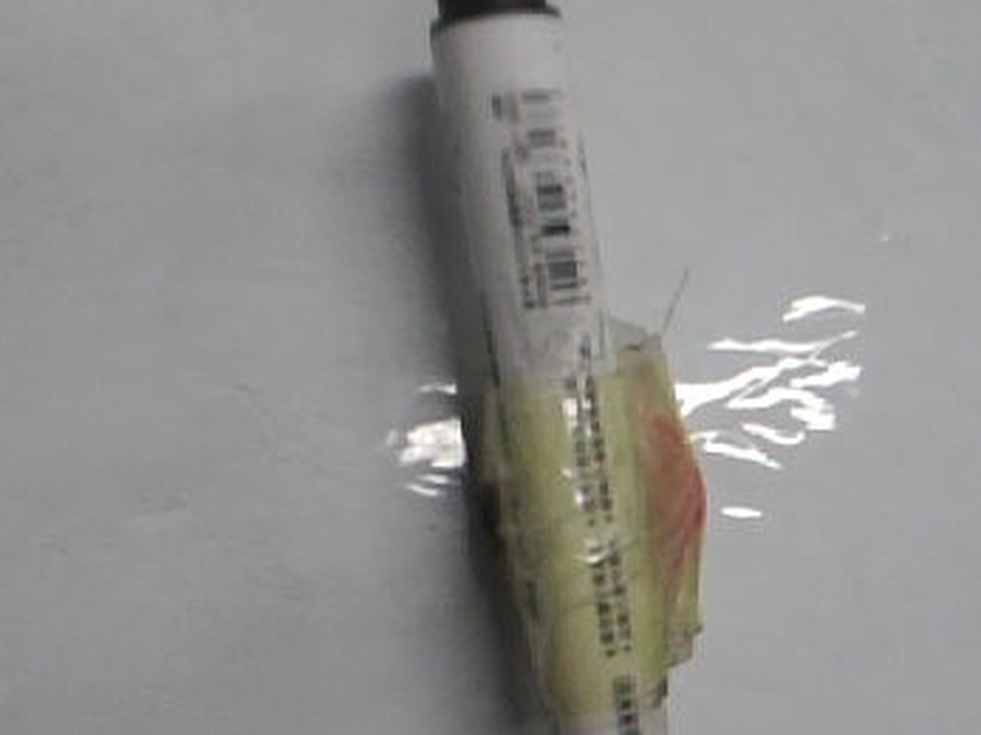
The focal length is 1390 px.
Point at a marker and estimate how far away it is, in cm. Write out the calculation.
Pixel: (583, 453)
Edges: (490, 489), (682, 433)
Size in pixels = sqrt((682 - 490)**2 + (489 - 433)**2) = 200 px
Real size ~ 2.7 cm
Distance = focal length * real size / size in pixels = 1390 * 2.7 / 200 = 18.8 cm
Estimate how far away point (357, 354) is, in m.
0.188
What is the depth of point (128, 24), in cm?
17.7
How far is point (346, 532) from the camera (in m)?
0.191
